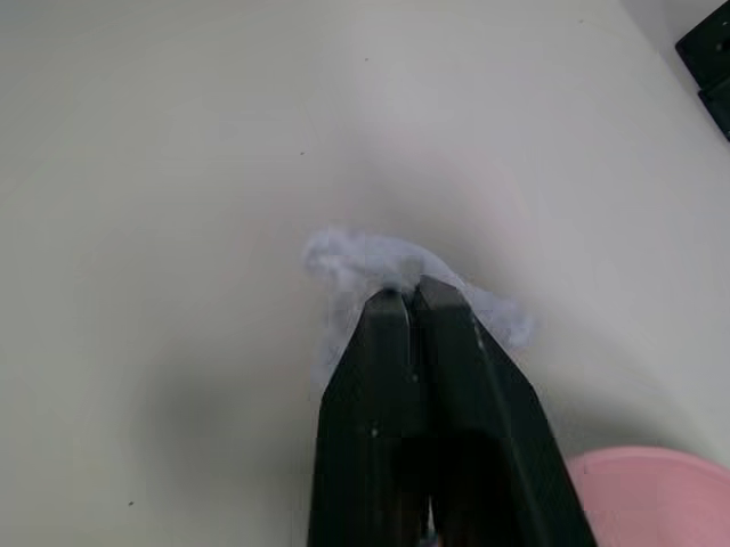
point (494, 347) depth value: 7.0 cm
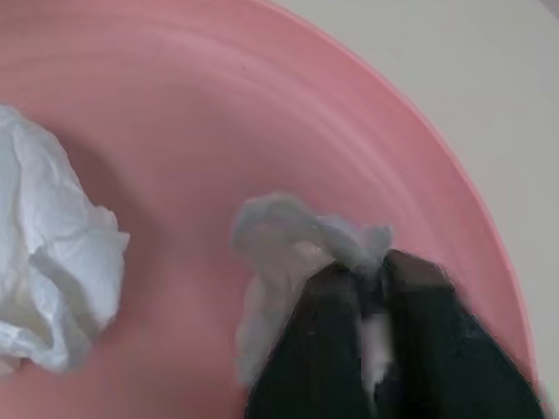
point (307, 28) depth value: 17.6 cm
